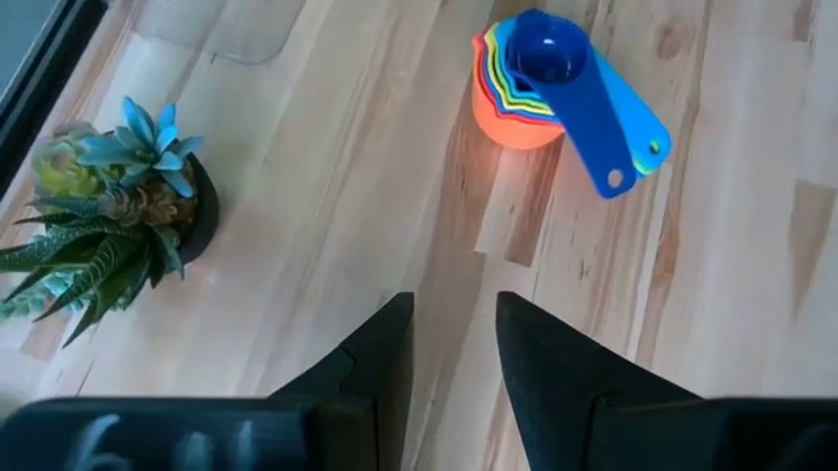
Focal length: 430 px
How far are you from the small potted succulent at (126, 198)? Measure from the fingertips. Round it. 20 cm in a straight line.
